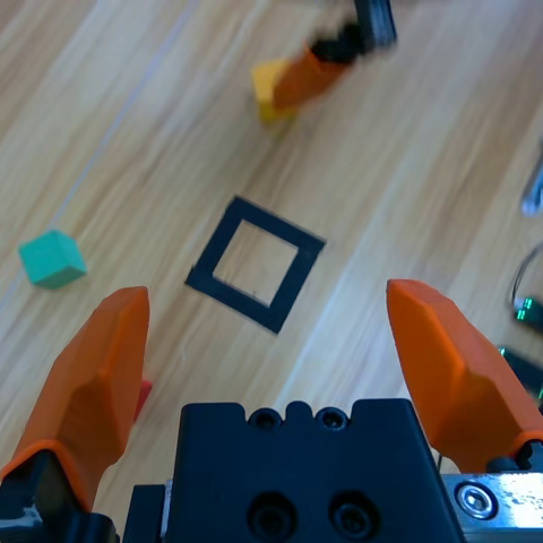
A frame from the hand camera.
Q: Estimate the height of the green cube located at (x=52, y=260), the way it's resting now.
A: Its top is 4.0 cm up.
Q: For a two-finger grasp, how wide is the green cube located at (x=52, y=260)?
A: Best guess: 5.3 cm.
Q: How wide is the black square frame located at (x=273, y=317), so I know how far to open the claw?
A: Just about 10.0 cm.
